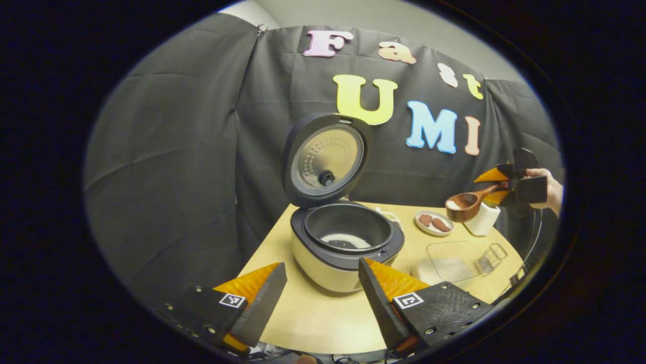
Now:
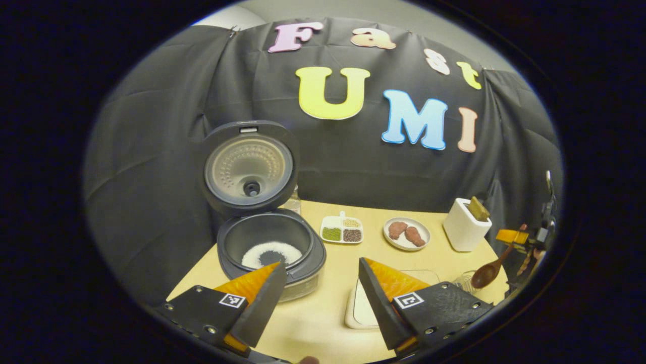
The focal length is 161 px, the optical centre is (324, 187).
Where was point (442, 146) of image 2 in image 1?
[453, 150]
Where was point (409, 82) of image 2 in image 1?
[427, 93]
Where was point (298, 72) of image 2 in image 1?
[335, 78]
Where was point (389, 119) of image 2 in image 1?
[412, 126]
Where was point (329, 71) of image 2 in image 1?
[363, 80]
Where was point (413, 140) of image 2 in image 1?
[430, 145]
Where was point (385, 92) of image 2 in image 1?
[409, 102]
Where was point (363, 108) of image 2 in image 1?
[392, 116]
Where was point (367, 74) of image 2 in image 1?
[395, 86]
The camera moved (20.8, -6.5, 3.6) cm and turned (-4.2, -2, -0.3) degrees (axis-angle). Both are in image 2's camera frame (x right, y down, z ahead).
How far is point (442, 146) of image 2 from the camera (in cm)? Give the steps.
In image 1: (453, 150)
Lens distortion: too large to triangulate
Estimated depth ≈ 65.5 cm
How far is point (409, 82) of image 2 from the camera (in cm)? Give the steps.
In image 1: (427, 93)
Lens distortion: too large to triangulate
Estimated depth ≈ 54.6 cm
